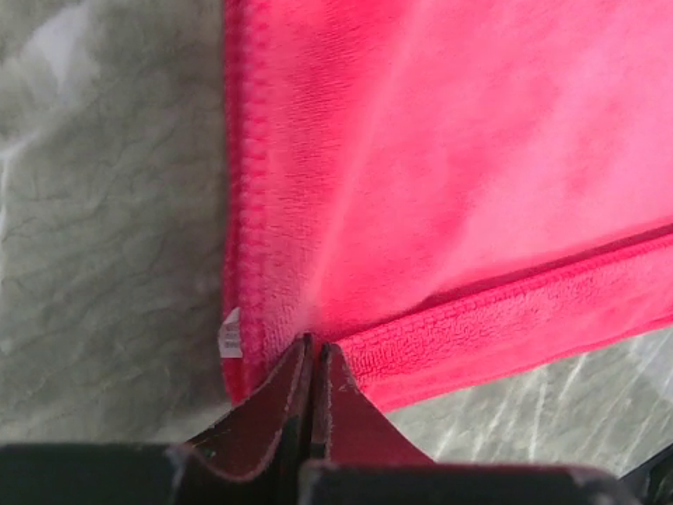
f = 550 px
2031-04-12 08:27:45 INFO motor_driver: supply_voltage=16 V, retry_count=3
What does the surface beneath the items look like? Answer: It is a greyish surface with a mottled, streaky, marble-like look.
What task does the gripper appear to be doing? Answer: Handling or folding a cloth
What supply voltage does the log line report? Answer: 16 V
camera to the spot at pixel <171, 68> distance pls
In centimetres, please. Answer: 12.2 cm
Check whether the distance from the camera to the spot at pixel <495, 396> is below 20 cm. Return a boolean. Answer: false
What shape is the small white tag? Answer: Roughly rectangular
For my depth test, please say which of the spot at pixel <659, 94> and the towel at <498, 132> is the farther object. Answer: the spot at pixel <659, 94>
